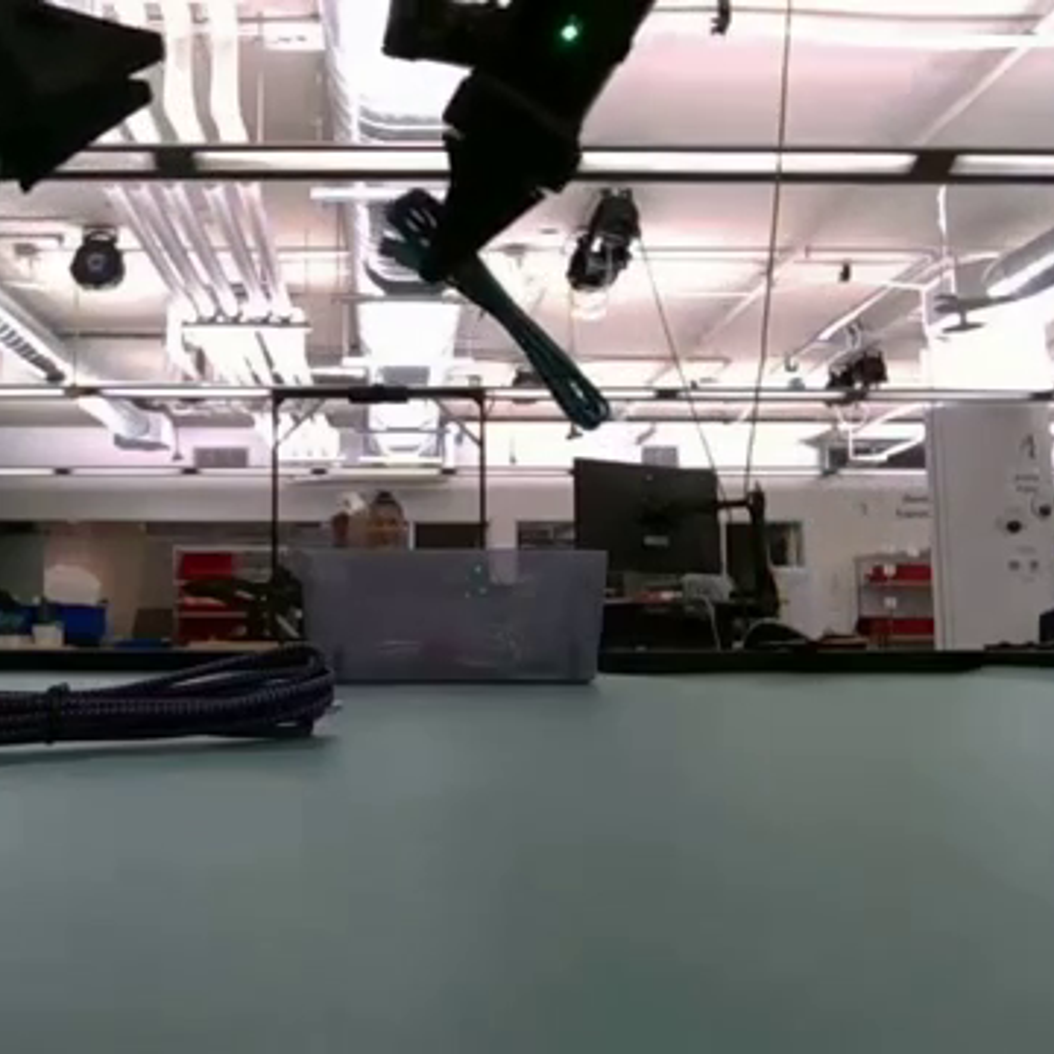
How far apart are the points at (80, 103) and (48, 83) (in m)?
0.07
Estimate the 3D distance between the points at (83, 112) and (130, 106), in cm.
2.2
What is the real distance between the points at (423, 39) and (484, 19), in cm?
3.2
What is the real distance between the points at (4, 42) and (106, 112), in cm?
12.4
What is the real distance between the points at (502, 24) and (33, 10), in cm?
20.8
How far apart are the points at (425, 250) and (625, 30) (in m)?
0.14
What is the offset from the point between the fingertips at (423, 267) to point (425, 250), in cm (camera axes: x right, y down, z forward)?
0.1, -0.6, -1.2
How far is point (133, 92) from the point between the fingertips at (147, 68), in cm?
1.9
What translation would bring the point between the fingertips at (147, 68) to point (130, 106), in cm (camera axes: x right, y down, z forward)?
-1.2, 1.2, 1.4
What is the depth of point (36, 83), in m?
0.39
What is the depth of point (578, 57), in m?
0.45
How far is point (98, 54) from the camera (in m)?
0.41
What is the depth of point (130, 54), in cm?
42.1
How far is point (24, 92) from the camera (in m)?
0.38
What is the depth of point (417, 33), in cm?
45.7
